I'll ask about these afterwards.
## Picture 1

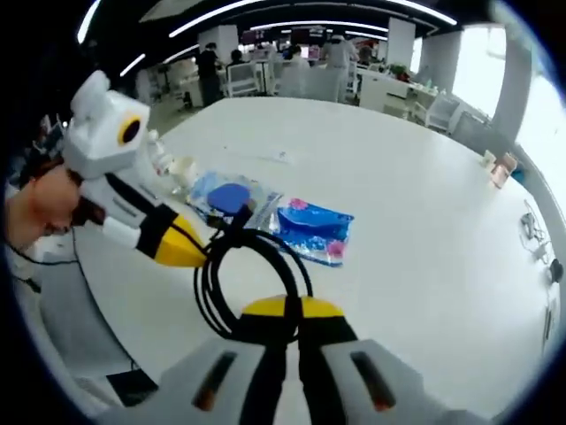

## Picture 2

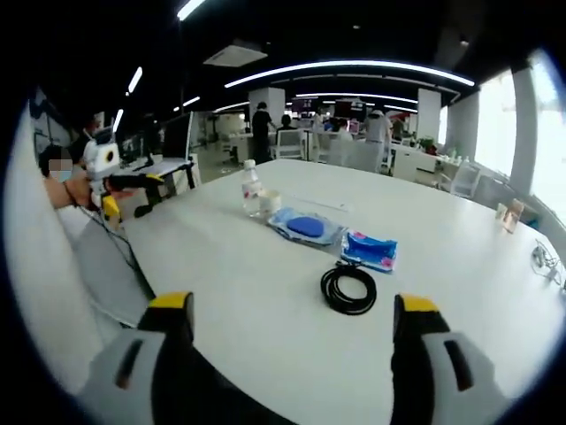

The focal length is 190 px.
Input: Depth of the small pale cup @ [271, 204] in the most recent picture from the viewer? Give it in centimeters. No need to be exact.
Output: 53 cm.
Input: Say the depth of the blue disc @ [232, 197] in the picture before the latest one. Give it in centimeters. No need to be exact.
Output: 37 cm.
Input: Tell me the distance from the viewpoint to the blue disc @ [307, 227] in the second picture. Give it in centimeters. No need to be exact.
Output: 51 cm.
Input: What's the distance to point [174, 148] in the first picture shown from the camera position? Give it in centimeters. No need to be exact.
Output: 59 cm.
